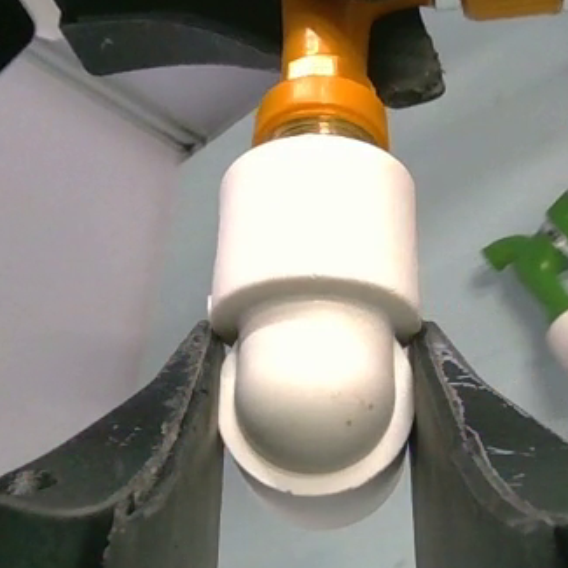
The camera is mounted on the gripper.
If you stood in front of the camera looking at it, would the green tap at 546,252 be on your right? no
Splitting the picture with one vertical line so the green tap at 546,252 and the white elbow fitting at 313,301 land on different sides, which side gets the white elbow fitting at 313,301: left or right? left
